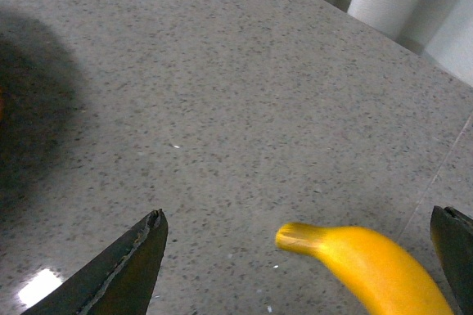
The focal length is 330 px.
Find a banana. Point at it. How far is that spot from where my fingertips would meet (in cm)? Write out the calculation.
Where the fingertips would meet: pixel (288, 216), depth ≈ 10.0 cm
Banana: pixel (380, 278), depth ≈ 16.7 cm
Forward = object depth - fingertip depth = 16.7 - 10.0 = 6.7 cm
Right of the fingertips ≈ 5.3 cm
Down from the fingertips ≈ 4.8 cm
Distance = sqrt(forward^2 + right^2 + down^2) = sqrt(6.7^2 + 5.3^2 + 4.8^2) = 9.8 cm
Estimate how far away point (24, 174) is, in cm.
21.3
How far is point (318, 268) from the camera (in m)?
0.197
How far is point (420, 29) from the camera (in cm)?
30.3
